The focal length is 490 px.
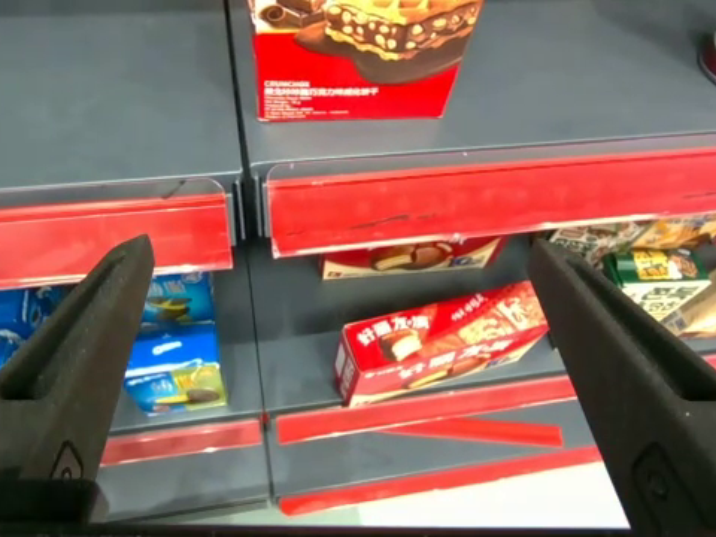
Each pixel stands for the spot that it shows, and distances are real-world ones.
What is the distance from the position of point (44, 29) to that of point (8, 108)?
0.066 meters

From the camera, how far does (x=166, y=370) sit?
449 millimetres

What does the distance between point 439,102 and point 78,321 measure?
204mm

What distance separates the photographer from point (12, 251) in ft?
0.682

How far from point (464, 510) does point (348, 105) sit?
0.860 meters

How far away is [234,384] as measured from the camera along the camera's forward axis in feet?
1.871

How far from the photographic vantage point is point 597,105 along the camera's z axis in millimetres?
277

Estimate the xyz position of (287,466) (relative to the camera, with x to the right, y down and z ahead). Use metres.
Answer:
(-0.112, 0.310, 0.753)

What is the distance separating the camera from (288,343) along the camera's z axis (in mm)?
607

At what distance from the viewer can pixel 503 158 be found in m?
0.250

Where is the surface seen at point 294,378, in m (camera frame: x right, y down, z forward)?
(-0.078, 0.133, 0.586)

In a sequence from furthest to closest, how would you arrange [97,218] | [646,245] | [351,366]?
[646,245]
[351,366]
[97,218]

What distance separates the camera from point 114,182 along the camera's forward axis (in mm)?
211

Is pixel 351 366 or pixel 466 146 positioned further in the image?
pixel 351 366

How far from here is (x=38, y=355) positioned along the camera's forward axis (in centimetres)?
7.8

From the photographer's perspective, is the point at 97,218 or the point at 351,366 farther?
the point at 351,366

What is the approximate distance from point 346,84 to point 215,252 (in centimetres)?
10.1

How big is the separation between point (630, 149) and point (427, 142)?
0.358ft

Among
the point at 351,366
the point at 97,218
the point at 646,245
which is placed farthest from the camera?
the point at 646,245

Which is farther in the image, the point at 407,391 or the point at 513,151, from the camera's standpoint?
the point at 407,391

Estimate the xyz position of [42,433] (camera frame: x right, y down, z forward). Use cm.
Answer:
(-4.5, 2.4, 6.6)

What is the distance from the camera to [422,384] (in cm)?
57.7

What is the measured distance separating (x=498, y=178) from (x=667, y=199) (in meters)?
0.104
